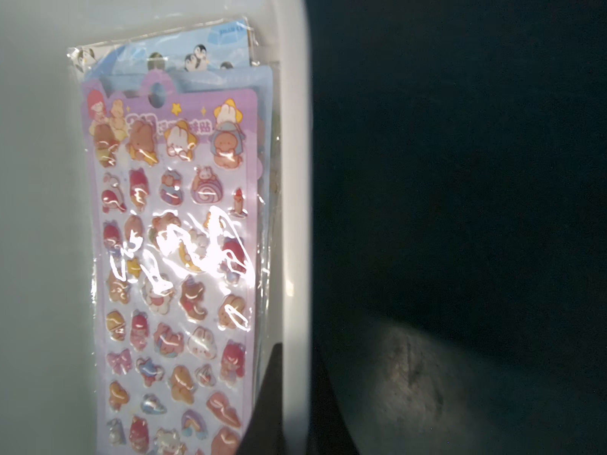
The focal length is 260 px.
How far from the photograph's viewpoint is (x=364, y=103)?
0.166 m

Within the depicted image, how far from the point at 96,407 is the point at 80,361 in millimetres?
27

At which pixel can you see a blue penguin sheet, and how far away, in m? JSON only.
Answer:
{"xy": [194, 51], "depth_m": 0.100}

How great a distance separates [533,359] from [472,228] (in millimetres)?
61

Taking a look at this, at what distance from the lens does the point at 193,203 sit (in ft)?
0.361

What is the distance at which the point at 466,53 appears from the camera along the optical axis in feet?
0.472

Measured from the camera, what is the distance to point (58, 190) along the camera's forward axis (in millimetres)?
120

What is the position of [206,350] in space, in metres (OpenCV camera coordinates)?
(-0.048, 0.056, 0.125)

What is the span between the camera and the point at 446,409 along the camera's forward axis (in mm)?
145

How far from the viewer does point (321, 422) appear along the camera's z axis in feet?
0.215

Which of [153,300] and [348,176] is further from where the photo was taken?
[348,176]

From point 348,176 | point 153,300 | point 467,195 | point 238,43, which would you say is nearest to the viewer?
point 238,43

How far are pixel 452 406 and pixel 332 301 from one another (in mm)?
77

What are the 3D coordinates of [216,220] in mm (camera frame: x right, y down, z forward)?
(-39, -3, 111)

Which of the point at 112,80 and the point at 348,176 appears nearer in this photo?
the point at 112,80

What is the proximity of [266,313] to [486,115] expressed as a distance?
0.484 ft

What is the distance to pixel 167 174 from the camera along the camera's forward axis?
10.8 centimetres

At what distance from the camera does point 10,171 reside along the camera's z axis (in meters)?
0.104
